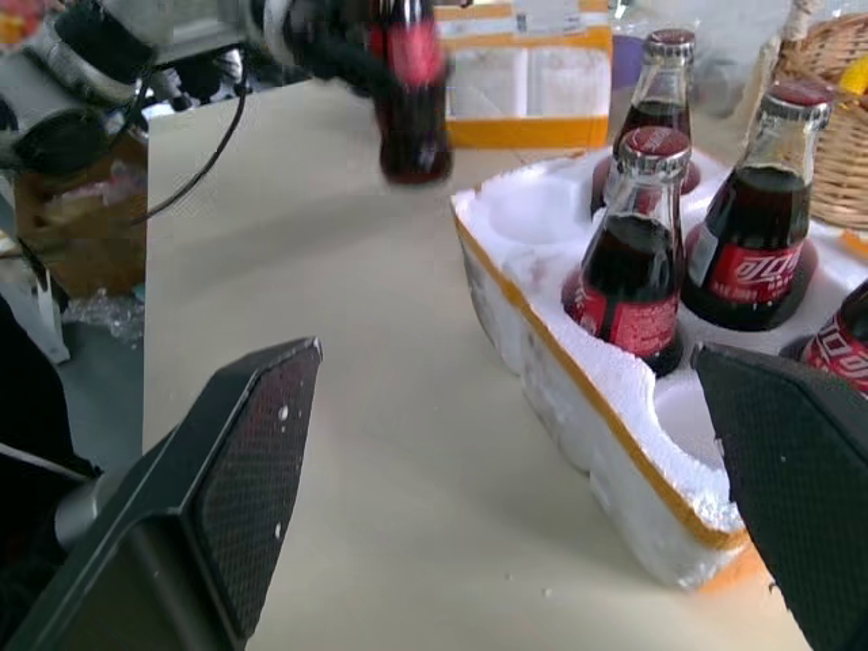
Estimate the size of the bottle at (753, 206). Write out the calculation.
Actual size ≈ 11.7 cm
Endpoints: (725, 327), (784, 82)
Size in pixels = sqrt((784 - 725)^2 + (327 - 82)^2) = 252 px
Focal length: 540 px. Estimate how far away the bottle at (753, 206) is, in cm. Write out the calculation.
Depth = focal length * actual size / size in pixels = 540 * 11.7 / 252 = 25.1 cm
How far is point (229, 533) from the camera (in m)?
0.063
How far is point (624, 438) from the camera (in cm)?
22.0
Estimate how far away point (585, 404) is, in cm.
25.2
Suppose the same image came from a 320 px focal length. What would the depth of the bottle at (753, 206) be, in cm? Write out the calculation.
Depth = focal length * actual size / size in pixels = 320 * 11.7 / 252 = 14.9 cm
